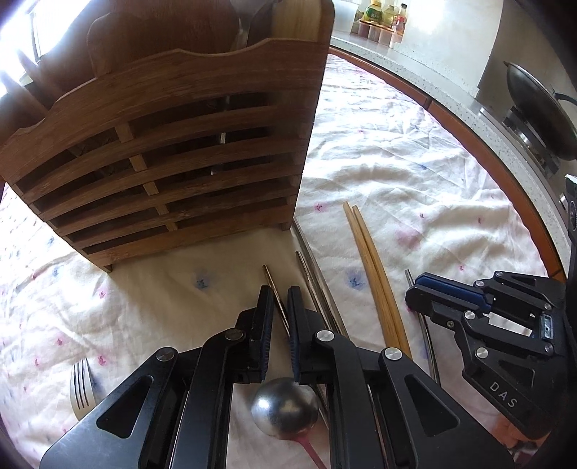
**Out of the slatted wooden utensil holder @ (173,152) and the point at (141,231), which is closer in?**
Pretty sure it's the slatted wooden utensil holder @ (173,152).

**Is the distance from the camera to the point at (372,249) greater than the distance to the point at (239,310)?**
Yep

**What is the distance between the camera and the point at (245,259)?**
The camera is 136 mm from the point at (245,259).

**Is it the thin brown-gold chopstick @ (271,279) or the point at (288,374) that's farther from the camera?**
the thin brown-gold chopstick @ (271,279)

**The point at (179,227) — depth?**
Close to 115 mm.

